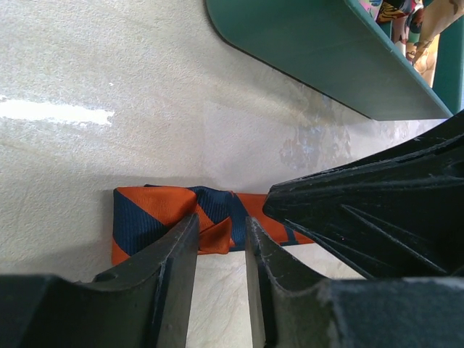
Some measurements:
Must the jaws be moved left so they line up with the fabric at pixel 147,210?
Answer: yes
